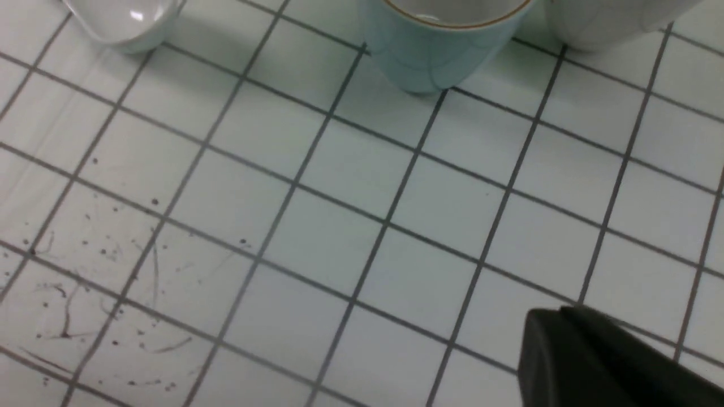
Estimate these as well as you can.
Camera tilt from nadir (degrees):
16°
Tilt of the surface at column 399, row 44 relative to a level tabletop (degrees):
85°
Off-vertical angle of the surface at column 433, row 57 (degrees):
7°
